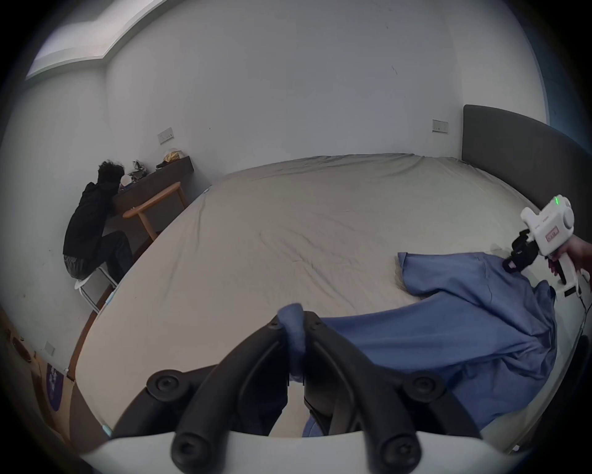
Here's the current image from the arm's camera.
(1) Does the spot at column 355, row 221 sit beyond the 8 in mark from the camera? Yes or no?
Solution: yes
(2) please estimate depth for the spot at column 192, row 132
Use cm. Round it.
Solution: It's about 103 cm away.
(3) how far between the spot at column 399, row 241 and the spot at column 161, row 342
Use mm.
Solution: ~552 mm
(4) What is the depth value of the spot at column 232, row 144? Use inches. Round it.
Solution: Maybe 44 in.
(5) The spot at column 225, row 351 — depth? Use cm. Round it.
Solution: I'd estimate 23 cm.
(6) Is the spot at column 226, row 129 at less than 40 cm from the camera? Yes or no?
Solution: no
